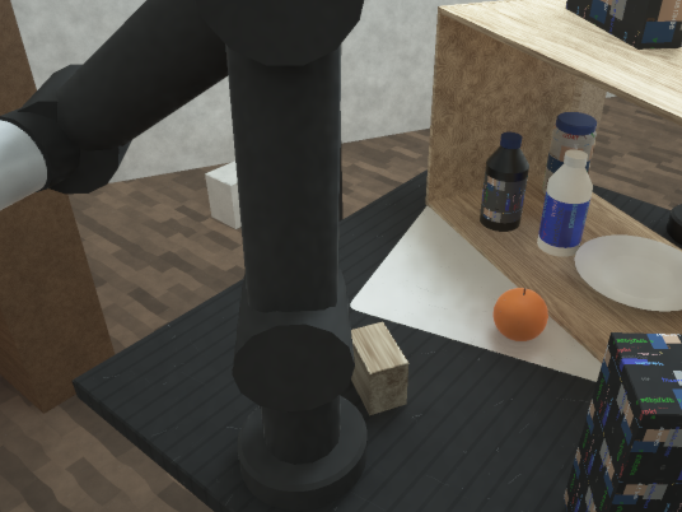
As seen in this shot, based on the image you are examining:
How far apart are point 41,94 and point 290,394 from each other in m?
0.343

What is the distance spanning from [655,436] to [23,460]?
1.792 m

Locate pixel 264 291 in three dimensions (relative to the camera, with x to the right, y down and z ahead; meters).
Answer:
(-0.055, 0.025, 0.471)

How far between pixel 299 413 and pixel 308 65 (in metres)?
0.291

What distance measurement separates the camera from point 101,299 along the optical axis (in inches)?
92.96

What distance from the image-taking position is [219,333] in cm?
77.7

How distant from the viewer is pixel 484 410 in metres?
0.661

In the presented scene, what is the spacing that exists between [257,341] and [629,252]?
0.621 m

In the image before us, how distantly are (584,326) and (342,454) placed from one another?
0.355 meters

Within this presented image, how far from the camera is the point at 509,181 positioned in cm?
88.8

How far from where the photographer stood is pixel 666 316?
766mm

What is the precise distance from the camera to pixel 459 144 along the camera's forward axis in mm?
977

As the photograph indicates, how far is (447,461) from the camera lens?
611 millimetres

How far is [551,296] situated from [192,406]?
0.454 meters

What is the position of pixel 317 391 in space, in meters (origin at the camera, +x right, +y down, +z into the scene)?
(-0.018, 0.106, 0.504)

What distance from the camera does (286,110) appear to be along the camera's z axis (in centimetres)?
38.9

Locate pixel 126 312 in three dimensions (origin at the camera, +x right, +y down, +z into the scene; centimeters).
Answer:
(-73.2, 19.5, 229.8)

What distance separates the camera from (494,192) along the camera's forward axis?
0.907m
